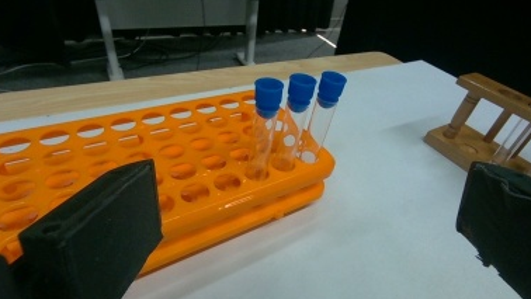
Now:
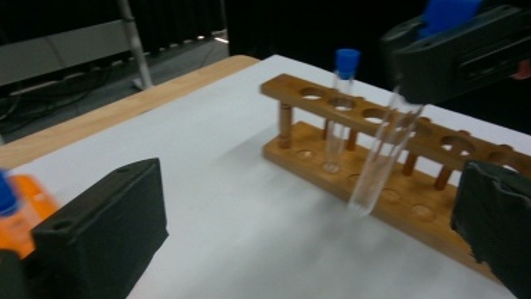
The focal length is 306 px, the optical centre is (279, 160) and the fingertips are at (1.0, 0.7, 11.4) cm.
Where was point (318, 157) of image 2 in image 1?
[480, 155]
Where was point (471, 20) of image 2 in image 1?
out of view
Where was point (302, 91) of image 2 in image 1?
[500, 91]
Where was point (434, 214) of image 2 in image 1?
out of view
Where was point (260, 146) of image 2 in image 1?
[427, 130]
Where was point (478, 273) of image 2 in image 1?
out of view
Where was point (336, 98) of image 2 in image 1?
out of view
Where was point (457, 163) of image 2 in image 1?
out of view
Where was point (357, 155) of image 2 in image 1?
[518, 164]
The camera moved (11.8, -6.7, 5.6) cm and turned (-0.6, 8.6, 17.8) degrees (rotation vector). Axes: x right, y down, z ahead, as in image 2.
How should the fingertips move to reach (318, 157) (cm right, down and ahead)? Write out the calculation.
Same point in image 1: (480, 155)
Lens distortion: small
Corrected for the turn = (480, 155) rotated by (0.6, -8.6, -17.8) degrees = (410, 103)
Parallax in x = 410 - 318 = 92 px
Pixels from centre = 410 - 279 = 131 px
Depth = (focal length · move right - pixels from centre · move ahead) / parallax = (306 · 11.8 - 131 · 5.6) / 92 = (3610.8 - 733.6) / 92 = 2877.2 / 92 = 31.3 cm
Right of the camera = (x - centre x) · depth / focal length = (318 - 279) · 31.3 / 306 = 4.0 cm
Down from the camera = (y - centre y) · depth / focal length = (157 - 160) · 31.3 / 306 = -0.3 cm
Offset = (right, down, depth) - fingertips = (4.0, -0.3, 31.3) - (1.0, 0.7, 11.4) = (3.0, -1.0, 19.9) cm
Between the fingers? no
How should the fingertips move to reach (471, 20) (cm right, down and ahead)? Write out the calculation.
Same point in image 1: out of view, so can't triangulate
Estimated depth ≈ 10.6 cm
Right of the camera = (x - centre x) · depth / focal length = (471 - 279) · 10.6 / 306 = 6.7 cm
Down from the camera = (y - centre y) · depth / focal length = (20 - 160) · 10.6 / 306 = -4.8 cm
Offset = (right, down, depth) - fingertips = (6.7, -4.8, 10.6) - (1.0, 0.7, 11.4) = (5.7, -5.5, -0.8) cm
Between the fingers? no
